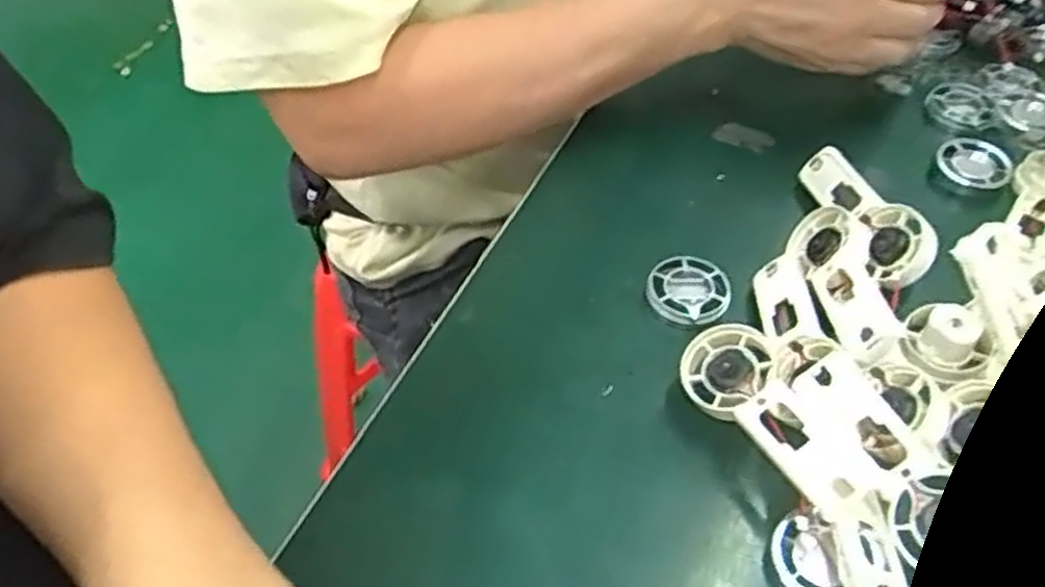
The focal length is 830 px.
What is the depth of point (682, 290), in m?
0.398
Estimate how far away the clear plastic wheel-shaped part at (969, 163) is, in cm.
45.8
